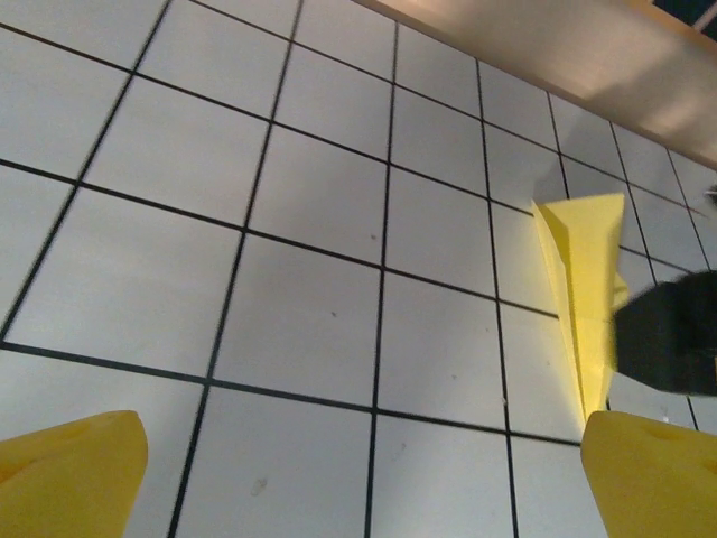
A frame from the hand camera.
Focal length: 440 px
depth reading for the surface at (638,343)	10.0 inches.
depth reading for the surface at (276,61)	14.5 inches.
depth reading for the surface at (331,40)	16.0 inches.
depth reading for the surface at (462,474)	10.8 inches.
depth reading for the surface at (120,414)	3.4 inches.
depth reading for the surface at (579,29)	19.0 inches.
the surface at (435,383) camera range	11.6 inches.
